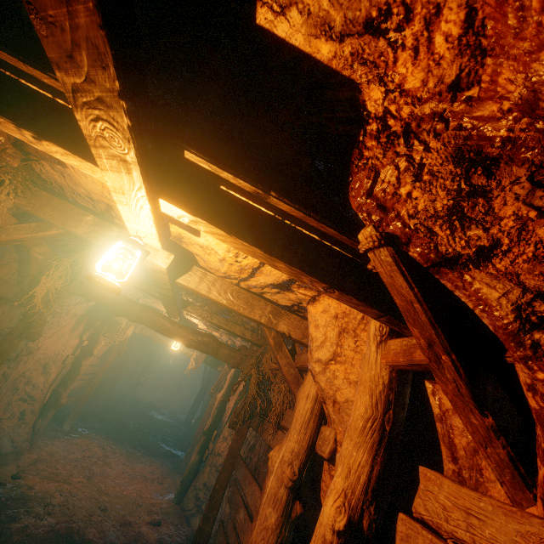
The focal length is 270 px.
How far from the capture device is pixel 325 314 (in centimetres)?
284

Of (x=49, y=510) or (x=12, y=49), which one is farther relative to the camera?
(x=49, y=510)

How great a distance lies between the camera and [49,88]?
1425 mm

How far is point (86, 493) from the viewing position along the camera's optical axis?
623 centimetres

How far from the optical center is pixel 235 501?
3.90 meters

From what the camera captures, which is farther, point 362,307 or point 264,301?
point 264,301

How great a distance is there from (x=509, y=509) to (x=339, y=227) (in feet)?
4.72

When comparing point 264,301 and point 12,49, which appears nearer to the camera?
point 12,49

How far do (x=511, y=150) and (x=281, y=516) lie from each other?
3.02 metres

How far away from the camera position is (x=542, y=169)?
0.96 meters

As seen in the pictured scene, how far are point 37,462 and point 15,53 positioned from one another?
8805mm

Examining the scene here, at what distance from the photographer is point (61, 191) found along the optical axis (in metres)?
3.40

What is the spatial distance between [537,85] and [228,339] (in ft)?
27.9

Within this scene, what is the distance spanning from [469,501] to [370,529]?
58 centimetres

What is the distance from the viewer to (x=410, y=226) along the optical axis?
1232 millimetres

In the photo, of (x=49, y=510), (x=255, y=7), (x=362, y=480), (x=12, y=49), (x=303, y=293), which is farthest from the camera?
(x=49, y=510)

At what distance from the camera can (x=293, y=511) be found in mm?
2430

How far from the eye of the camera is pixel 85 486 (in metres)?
6.51

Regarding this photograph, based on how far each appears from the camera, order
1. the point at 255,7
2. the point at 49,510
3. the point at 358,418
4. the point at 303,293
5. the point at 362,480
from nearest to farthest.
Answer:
the point at 255,7 → the point at 362,480 → the point at 358,418 → the point at 303,293 → the point at 49,510

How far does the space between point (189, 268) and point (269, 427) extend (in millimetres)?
2613

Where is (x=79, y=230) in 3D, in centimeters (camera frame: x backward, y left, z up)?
(-307, 217, 46)

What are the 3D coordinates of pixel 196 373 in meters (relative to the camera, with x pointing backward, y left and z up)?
(-23.34, 6.46, -8.72)

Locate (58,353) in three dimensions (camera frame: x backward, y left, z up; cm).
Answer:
(-711, 559, -212)
